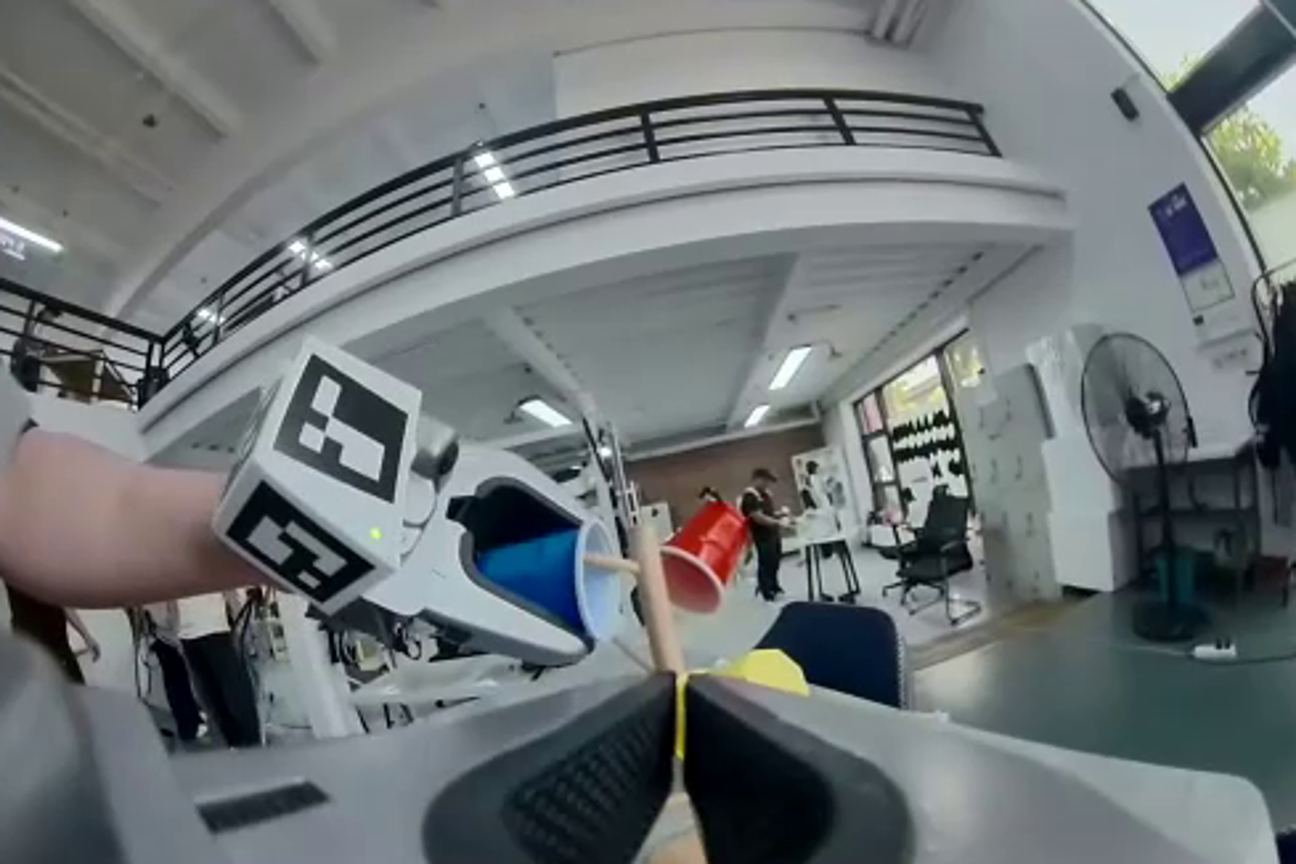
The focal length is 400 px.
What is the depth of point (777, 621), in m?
0.85
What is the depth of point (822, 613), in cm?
75.6
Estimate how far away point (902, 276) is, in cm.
306.3
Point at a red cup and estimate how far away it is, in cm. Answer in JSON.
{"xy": [698, 560], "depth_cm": 28.3}
